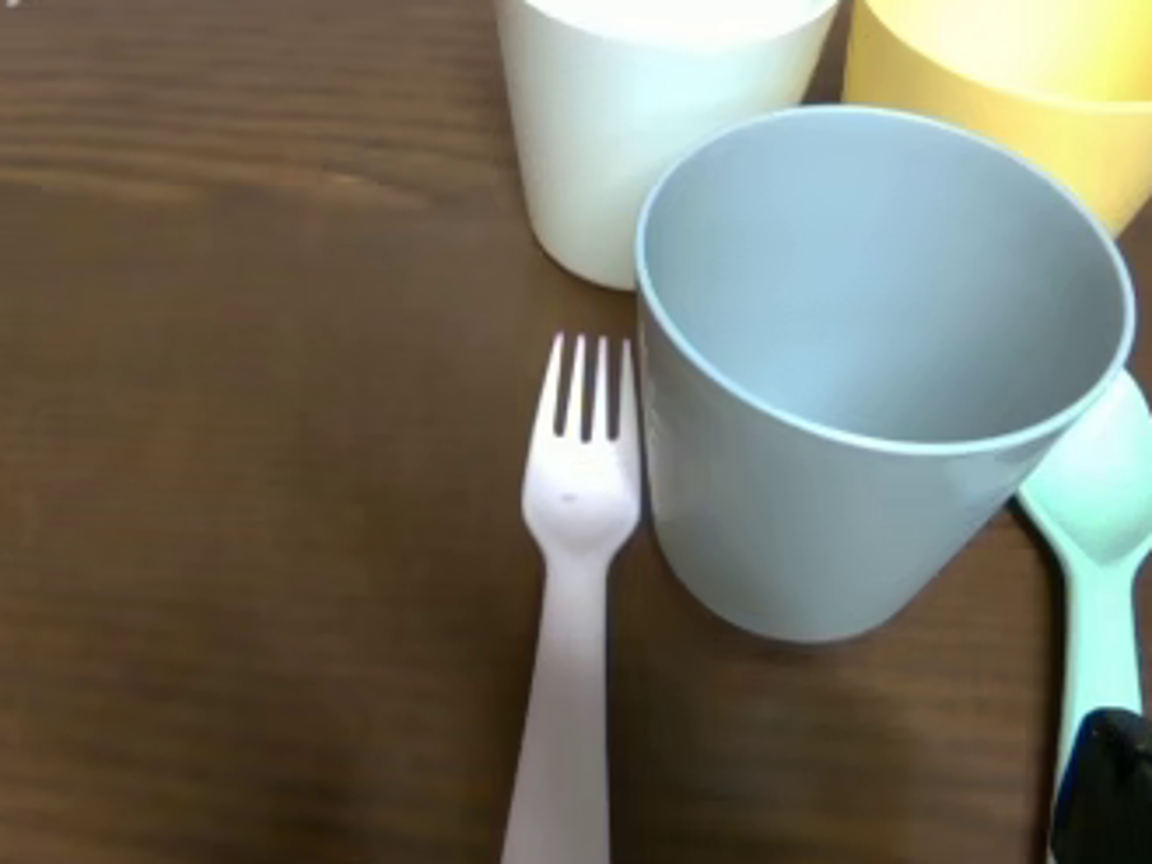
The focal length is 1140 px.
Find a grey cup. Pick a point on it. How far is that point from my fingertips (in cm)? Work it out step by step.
Where the fingertips would meet: at (487, 771), depth ≈ 9.5 cm
Grey cup: at (884, 281), depth ≈ 21.9 cm
Forward = object depth - fingertip depth = 21.9 - 9.5 = 12.4 cm
Right of the fingertips ≈ 7.5 cm
Down from the fingertips ≈ -5.1 cm
Distance = sqrt(forward^2 + right^2 + down^2) = sqrt(12.4^2 + 7.5^2 + (-5.1)^2) = 15.4 cm
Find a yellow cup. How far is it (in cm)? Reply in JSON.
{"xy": [1055, 29], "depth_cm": 25.8}
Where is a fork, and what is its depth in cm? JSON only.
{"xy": [547, 855], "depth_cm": 20.1}
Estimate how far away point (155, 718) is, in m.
0.22
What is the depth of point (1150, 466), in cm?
24.0
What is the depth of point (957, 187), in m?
0.20
